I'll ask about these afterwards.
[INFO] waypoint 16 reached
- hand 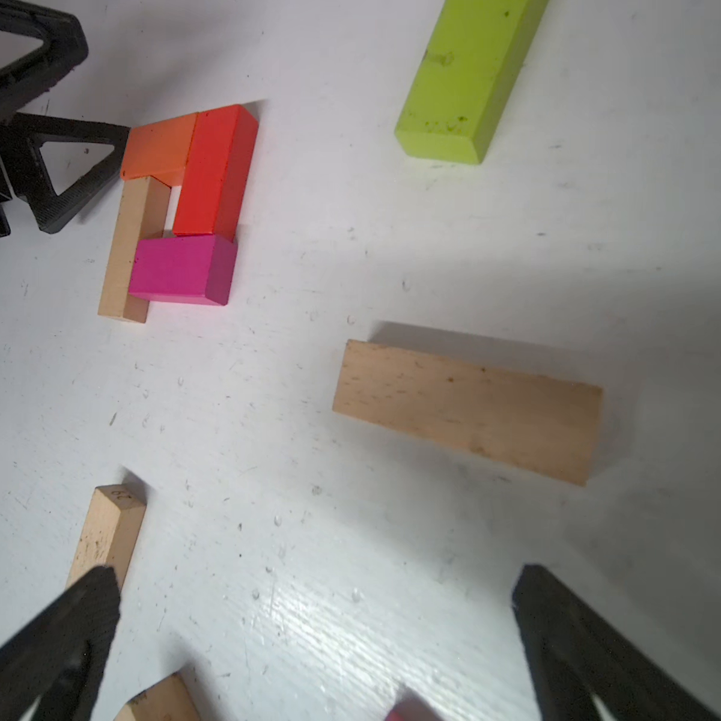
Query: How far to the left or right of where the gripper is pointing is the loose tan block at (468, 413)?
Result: 4.3 centimeters to the right, more or less.
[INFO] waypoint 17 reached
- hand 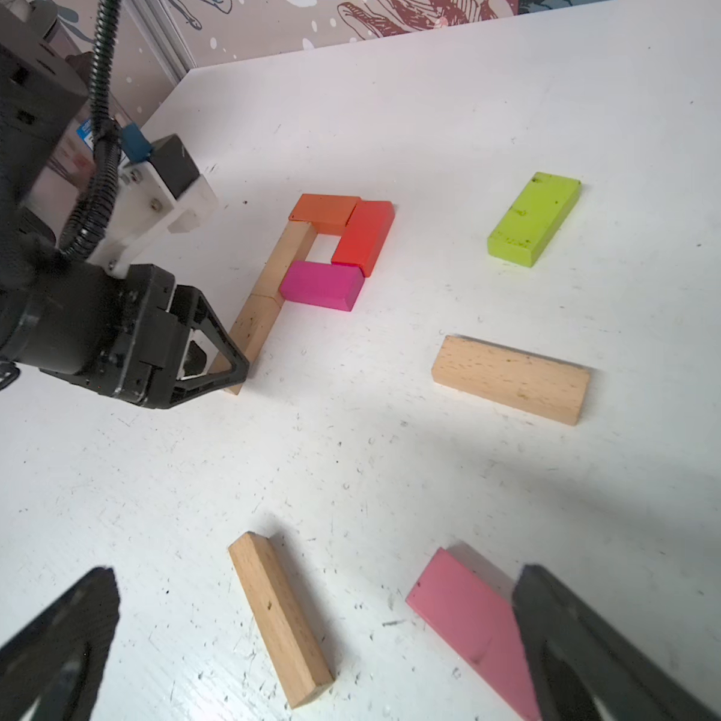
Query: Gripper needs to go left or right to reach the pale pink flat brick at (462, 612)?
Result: Should be right.
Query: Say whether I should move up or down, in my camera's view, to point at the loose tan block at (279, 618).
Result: Down from the camera's view.
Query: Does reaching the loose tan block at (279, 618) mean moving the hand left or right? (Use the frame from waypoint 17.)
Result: Left, as far as I can tell.
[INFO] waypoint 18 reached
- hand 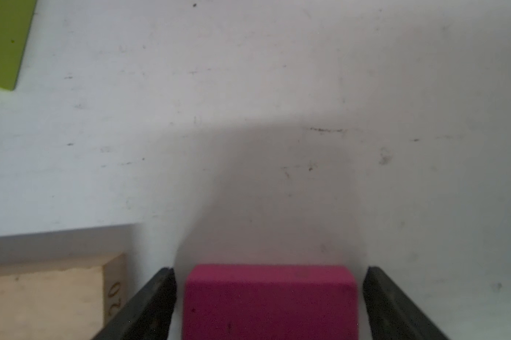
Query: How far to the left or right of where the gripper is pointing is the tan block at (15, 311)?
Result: 8.8 centimeters to the left or so.
